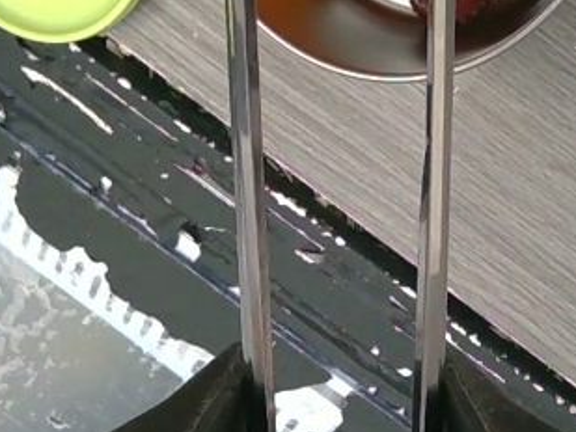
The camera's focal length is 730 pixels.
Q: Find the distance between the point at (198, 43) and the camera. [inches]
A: The camera is 11.8 in from the point at (198, 43).
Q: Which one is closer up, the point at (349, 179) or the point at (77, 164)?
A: The point at (349, 179), I think.
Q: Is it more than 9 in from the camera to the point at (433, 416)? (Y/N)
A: N
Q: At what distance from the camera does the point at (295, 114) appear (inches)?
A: It's about 11.5 in away.
